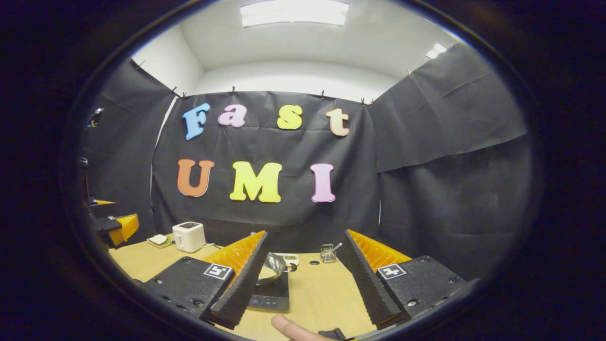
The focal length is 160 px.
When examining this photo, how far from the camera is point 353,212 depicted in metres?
1.01

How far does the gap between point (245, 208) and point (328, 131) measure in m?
0.89

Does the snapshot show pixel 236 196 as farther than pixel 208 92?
No

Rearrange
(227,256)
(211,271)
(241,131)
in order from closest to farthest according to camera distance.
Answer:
(211,271)
(227,256)
(241,131)

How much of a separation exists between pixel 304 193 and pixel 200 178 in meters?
0.77

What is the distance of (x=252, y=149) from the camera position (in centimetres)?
105.6

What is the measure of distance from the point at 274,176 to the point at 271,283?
78.9cm

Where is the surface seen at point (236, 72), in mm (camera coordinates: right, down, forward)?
(-1003, -1708, 1582)

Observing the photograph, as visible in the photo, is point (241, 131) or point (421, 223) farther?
point (241, 131)

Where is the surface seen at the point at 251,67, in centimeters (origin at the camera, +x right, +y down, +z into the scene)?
(-79.0, -181.5, 162.9)

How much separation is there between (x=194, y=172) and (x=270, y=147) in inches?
24.65

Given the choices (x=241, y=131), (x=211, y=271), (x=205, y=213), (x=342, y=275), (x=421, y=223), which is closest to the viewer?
(x=211, y=271)

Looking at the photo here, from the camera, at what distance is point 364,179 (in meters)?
1.05

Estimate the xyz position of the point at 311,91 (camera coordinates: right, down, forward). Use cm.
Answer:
(7.1, -91.7, 127.2)

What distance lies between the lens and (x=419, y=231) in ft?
1.96

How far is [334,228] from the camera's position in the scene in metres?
0.98

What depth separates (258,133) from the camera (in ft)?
3.58

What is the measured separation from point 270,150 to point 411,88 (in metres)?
1.17

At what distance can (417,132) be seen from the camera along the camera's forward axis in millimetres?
682

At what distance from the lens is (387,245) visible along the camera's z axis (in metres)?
0.81

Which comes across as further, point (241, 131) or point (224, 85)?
point (224, 85)

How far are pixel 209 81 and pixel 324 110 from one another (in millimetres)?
1900

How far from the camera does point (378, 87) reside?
174.0 cm
